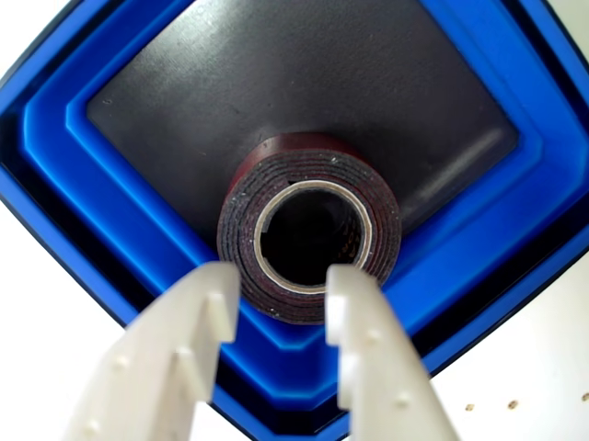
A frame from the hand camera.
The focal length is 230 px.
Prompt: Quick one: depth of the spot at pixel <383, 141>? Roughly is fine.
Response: Approximately 17 cm.

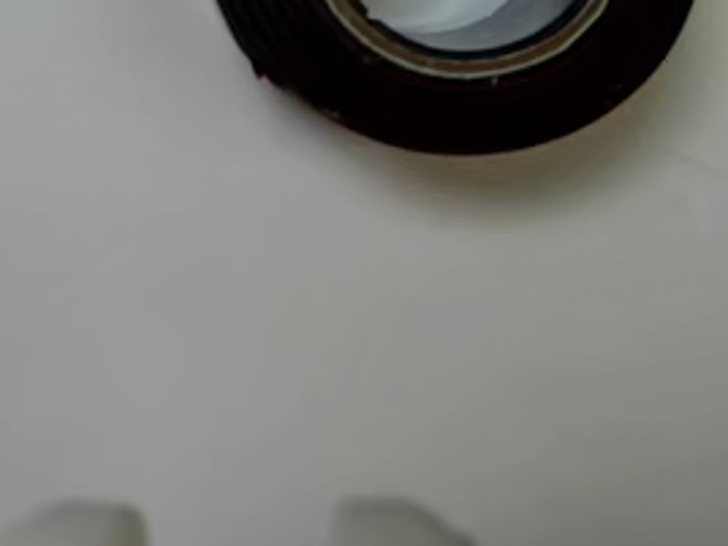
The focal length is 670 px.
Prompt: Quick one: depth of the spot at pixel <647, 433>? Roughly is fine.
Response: Approximately 18 cm.

